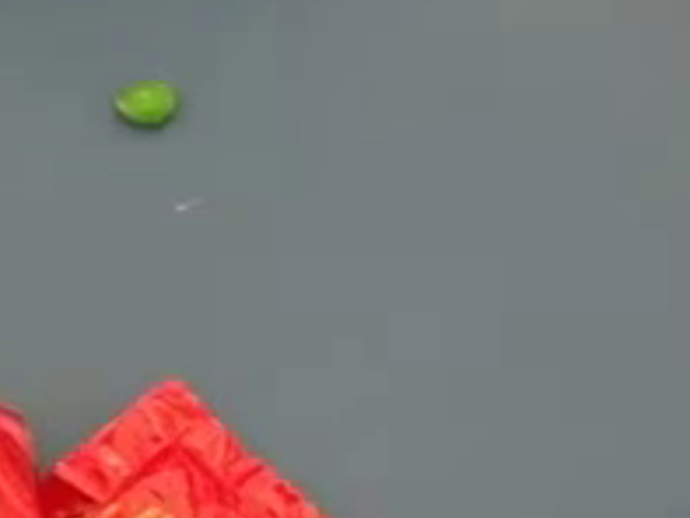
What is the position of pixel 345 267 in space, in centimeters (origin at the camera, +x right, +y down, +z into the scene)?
(0.0, 0.3, 27.1)

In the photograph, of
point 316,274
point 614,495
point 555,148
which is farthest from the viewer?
point 555,148

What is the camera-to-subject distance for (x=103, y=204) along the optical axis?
0.278 meters

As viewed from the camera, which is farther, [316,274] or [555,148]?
[555,148]

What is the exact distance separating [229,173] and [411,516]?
10.2cm

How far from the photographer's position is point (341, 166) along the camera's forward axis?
0.954 ft

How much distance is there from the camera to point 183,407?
239 mm

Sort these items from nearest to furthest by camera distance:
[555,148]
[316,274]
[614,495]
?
[614,495], [316,274], [555,148]

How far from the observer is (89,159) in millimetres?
287

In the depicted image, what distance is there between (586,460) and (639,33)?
141 mm

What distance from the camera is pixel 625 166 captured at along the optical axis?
298 mm

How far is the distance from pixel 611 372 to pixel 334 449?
6.7 cm

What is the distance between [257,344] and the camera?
256 mm

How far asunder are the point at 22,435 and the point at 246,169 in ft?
0.318

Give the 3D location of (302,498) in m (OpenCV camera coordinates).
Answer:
(-0.009, 0.050, 0.230)

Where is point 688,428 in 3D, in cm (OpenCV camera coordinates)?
(7.6, 3.8, 24.9)

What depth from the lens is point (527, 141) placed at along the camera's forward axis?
301mm

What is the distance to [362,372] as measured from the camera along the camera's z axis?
0.830ft

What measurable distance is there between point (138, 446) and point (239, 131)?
0.097m

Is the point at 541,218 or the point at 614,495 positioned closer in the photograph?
the point at 614,495

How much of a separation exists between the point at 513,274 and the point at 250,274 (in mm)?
63

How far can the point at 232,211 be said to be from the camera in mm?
279
